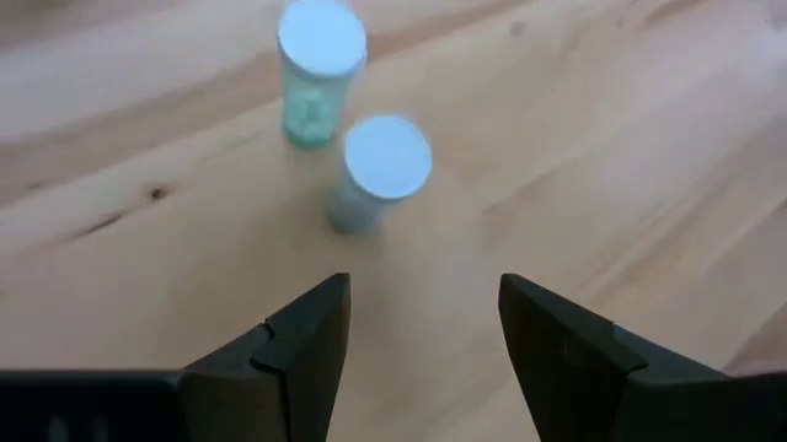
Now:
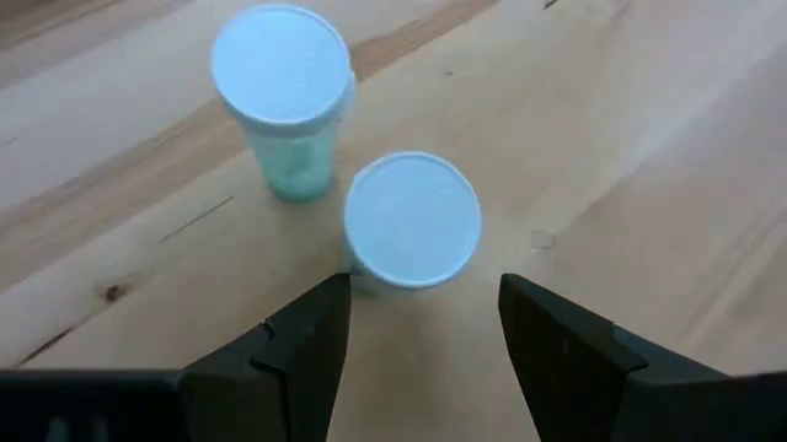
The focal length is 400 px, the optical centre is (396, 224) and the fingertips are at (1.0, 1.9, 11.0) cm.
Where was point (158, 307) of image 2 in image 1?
[189, 209]
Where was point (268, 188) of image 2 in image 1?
[285, 132]
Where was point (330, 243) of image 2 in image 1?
[323, 183]
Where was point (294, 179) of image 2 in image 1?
[305, 128]
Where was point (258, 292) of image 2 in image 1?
[262, 213]
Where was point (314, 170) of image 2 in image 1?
[320, 124]
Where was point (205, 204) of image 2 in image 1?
[236, 138]
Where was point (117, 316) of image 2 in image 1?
[158, 213]
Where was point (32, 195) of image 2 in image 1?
[111, 108]
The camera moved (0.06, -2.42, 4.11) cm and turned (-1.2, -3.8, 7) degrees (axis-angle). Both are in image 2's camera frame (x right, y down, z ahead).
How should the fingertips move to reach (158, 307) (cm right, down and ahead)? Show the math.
Same point in image 1: (189, 209)
Lens distortion: small
Corrected for the turn = (189, 209) rotated by (1.2, 3.8, -7) degrees = (221, 224)
Parallax in y = 224 - 307 = -83 px
Pixels from centre = 224 - 224 = 0 px
Depth = (focal length * move down - pixels from centre * move ahead) / parallax = (400 * (-2.42) - 0 * 4.11) / (-83) = (-968 - 0) / (-83) = -968 / (-83) = 11.7 cm
Right of the camera = (x - centre x) * depth / focal length = (158 - 396) * 11.7 / 400 = -7.0 cm
Down from the camera = (y - centre y) * depth / focal length = (307 - 224) * 11.7 / 400 = 2.4 cm
From the fingertips = (right, down, depth) - fingertips = (-7.0, 2.4, 11.7) - (1.0, 1.9, 11.0) = (-8.0, 0.5, 0.7) cm
Is that point where the fingertips would close? no
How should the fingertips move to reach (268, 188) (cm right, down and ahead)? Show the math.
Same point in image 1: (285, 132)
Lens distortion: small
Corrected for the turn = (285, 132) rotated by (1.2, 3.8, -7) degrees = (302, 137)
Parallax in y = 137 - 188 = -51 px
Pixels from centre = 137 - 224 = -87 px
Depth = (focal length * move down - pixels from centre * move ahead) / parallax = (400 * (-2.42) - (-87) * 4.11) / (-51) = (-968 - (-357.57)) / (-51) = -610.43 / (-51) = 12.0 cm
Right of the camera = (x - centre x) * depth / focal length = (268 - 396) * 12.0 / 400 = -3.8 cm
Down from the camera = (y - centre y) * depth / focal length = (188 - 224) * 12.0 / 400 = -1.1 cm
From the fingertips = (right, down, depth) - fingertips = (-3.8, -1.1, 12.0) - (1.0, 1.9, 11.0) = (-4.8, -3.0, 1.0) cm
Is that point where the fingertips would close? no
